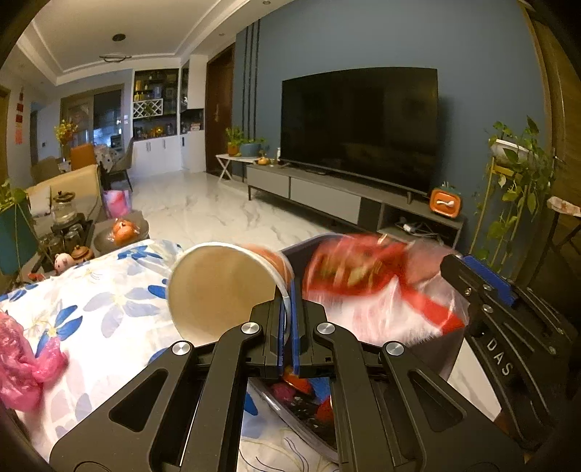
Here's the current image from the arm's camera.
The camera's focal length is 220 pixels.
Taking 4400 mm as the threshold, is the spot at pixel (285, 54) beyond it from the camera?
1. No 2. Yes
1

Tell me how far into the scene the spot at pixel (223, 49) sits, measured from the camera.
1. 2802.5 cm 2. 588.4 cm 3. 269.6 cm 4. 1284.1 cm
3

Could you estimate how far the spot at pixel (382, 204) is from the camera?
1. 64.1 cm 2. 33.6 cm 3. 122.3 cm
3

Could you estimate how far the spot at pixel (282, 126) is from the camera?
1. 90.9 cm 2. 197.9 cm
2

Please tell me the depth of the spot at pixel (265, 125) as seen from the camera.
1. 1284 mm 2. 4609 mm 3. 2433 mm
3

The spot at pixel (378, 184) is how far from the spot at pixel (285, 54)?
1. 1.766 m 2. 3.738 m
1

